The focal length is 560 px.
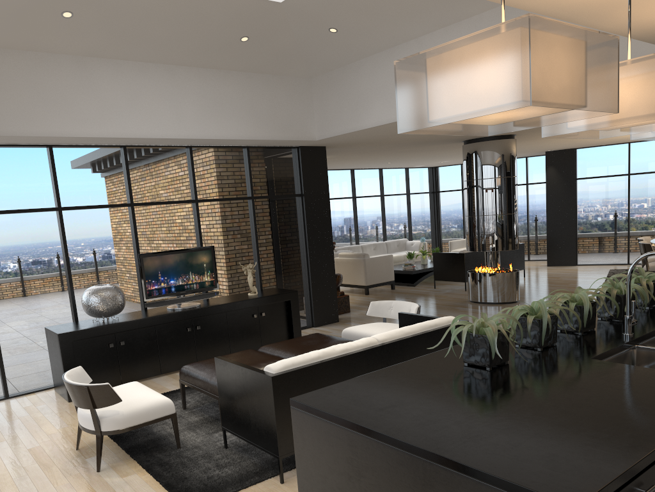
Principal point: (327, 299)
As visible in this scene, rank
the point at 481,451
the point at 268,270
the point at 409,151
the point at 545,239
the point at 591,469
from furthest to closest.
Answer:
the point at 545,239
the point at 409,151
the point at 268,270
the point at 481,451
the point at 591,469

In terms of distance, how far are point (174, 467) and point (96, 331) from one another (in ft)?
8.25

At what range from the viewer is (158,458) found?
4.32 meters

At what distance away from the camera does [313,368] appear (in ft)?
12.7

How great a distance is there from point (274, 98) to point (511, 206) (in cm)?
426

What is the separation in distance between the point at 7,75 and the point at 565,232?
1186cm

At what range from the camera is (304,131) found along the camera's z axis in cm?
769

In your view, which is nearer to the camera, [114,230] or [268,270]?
[114,230]

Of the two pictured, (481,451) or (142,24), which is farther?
(142,24)

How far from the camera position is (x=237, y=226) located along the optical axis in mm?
7897

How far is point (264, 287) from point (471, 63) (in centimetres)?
663

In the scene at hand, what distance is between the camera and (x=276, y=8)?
5922 millimetres

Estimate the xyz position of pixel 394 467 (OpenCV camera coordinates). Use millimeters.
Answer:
(213, 531, 1797)

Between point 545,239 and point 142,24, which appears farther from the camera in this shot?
point 545,239

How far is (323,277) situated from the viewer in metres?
8.77

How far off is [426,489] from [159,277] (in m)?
5.62

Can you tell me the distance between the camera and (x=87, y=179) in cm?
663

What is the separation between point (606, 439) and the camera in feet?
5.41

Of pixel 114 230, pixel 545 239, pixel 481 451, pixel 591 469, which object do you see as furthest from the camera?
pixel 545 239

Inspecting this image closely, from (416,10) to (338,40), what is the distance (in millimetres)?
1157

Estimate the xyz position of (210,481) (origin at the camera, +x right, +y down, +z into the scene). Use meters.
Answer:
(-0.81, 1.25, 3.89)

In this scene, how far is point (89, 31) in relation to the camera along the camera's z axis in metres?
5.52

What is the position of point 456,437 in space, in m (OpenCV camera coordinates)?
(0.40, 0.42, 1.74)
